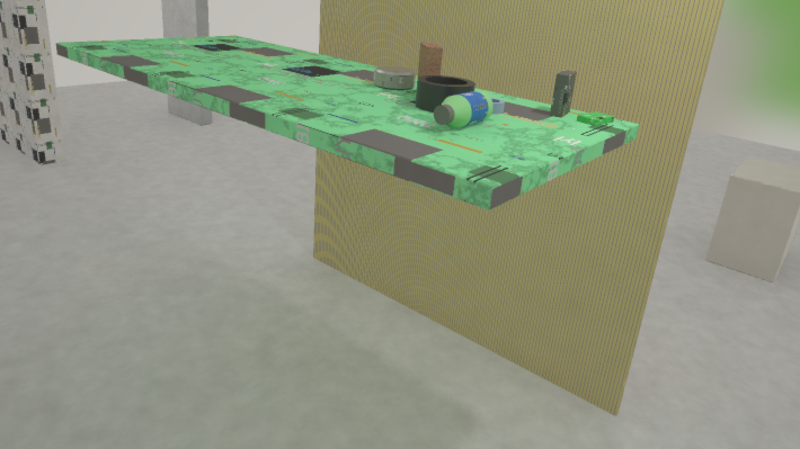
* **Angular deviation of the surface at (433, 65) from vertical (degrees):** 0°
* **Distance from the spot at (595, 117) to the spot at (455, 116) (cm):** 28.6 cm
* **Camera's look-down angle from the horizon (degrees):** 25°
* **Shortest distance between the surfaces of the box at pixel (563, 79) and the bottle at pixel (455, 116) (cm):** 15.4 cm
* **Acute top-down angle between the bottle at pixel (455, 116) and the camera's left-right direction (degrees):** 51°
